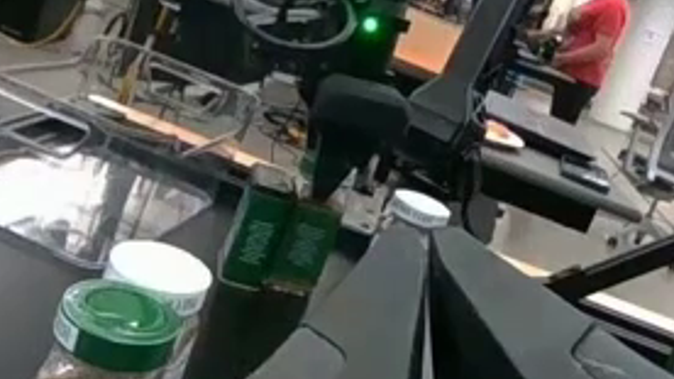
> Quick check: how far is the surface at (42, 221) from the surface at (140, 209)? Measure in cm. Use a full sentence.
The segment joining the surface at (42, 221) and the surface at (140, 209) has a length of 9 cm.
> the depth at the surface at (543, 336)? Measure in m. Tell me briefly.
The depth of the surface at (543, 336) is 0.07 m.
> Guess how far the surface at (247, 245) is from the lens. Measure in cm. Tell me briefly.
The surface at (247, 245) is at a depth of 60 cm.
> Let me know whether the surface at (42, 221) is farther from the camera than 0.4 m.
Yes
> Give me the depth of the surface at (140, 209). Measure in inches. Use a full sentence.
The z-distance from the camera to the surface at (140, 209) is 26 in.
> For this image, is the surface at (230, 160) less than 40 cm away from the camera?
No
